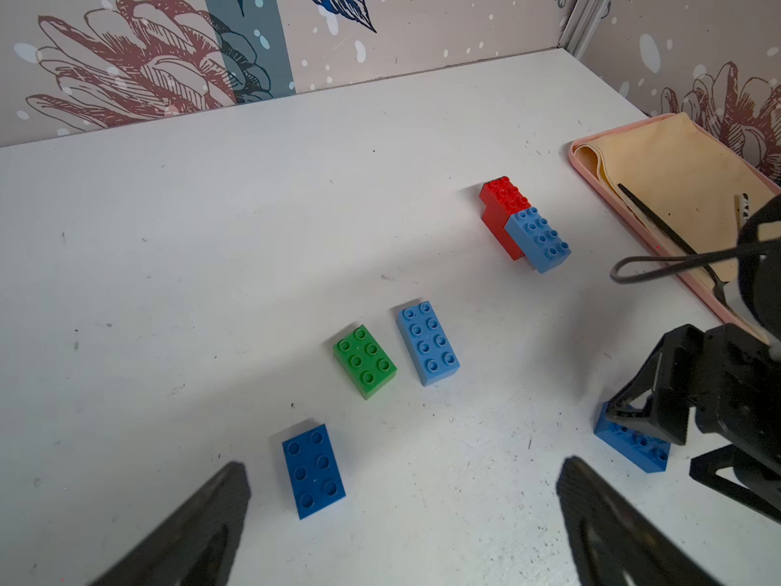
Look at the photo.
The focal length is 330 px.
[request] I need the approach-axis distance from the fingertips to the dark blue six-stud plastic brick at (312, 471).
[reply] ~8.7cm
[request] how far left-right is the red plastic brick at (503, 195) relative to the hand
[reply] right: 11.3cm
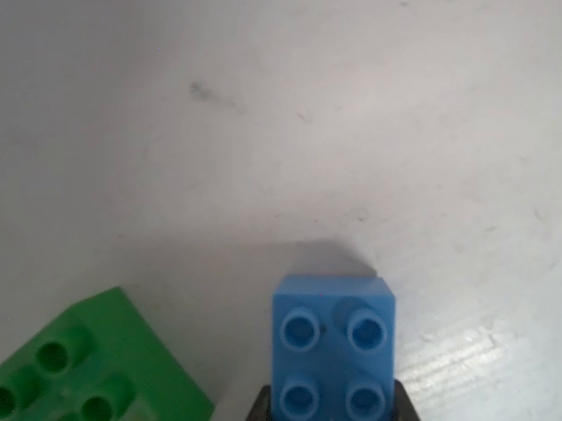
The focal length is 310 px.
[request] how far left-right is the green brick at (97, 395) relative to the hand
[reply] left: 5.5cm
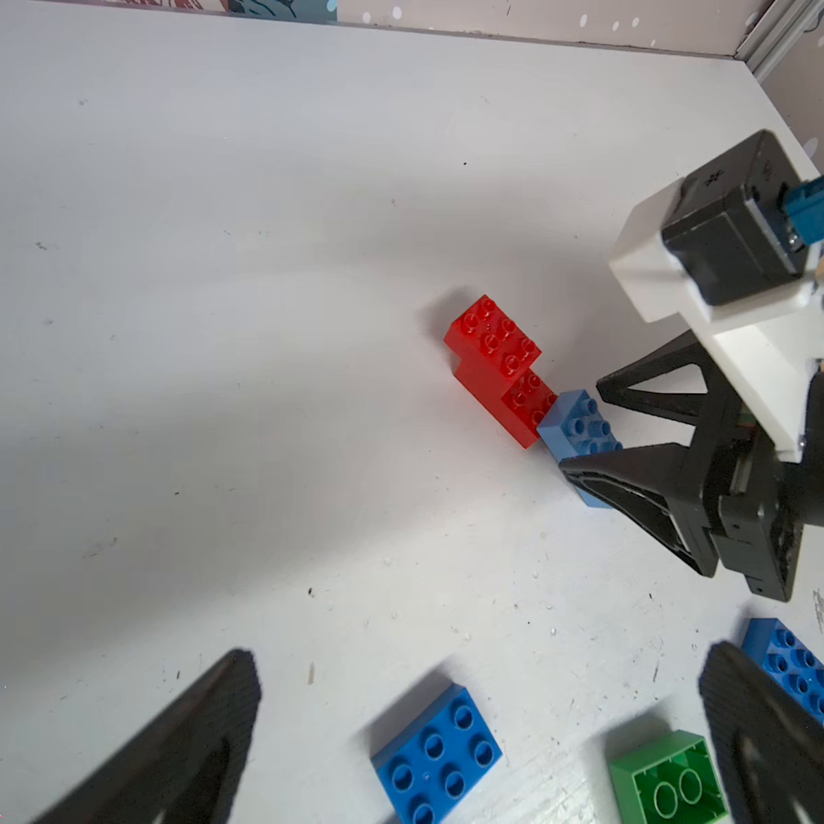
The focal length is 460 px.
[request] how far left-right is the dark blue brick at (438, 753) relative to the hand
[reply] left: 1.6cm
